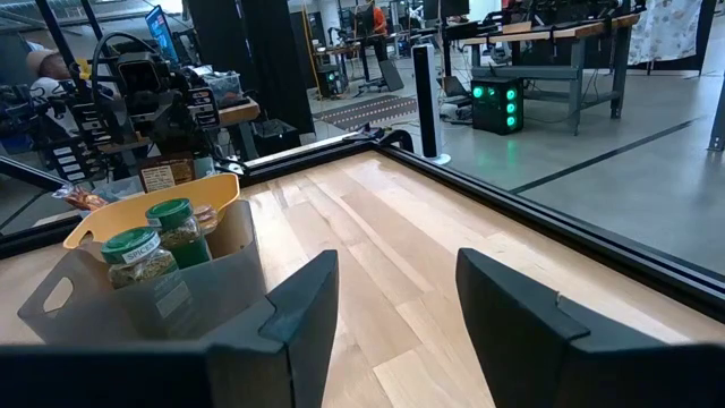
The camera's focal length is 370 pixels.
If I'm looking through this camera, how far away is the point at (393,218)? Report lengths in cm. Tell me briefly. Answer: Approximately 48.1 centimetres.
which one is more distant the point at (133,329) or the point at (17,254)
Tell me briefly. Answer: The point at (17,254), by depth.
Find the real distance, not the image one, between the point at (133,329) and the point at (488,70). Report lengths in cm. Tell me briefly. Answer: About 273.0 centimetres.
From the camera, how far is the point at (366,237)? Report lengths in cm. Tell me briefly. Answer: It's roughly 45.3 centimetres from the lens.
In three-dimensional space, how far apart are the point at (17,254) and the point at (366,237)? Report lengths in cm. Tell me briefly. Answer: Just about 63.8 centimetres.
